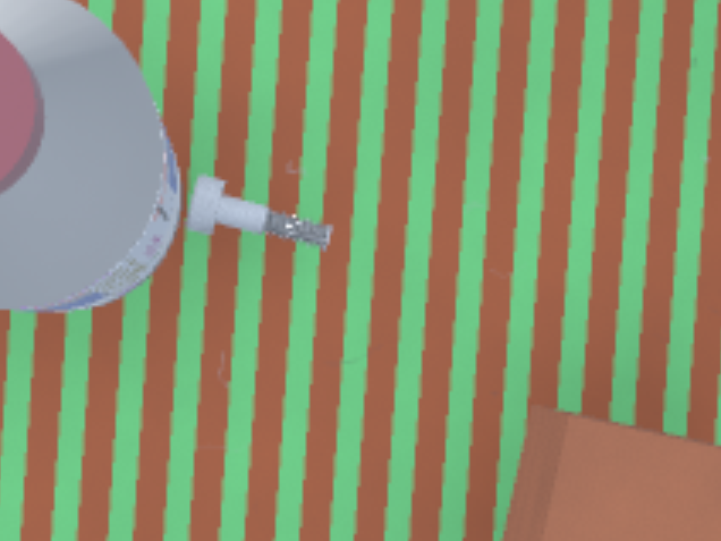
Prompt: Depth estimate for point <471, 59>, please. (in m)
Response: 0.460

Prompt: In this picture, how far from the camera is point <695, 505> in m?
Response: 0.408

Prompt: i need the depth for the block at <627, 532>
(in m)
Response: 0.407

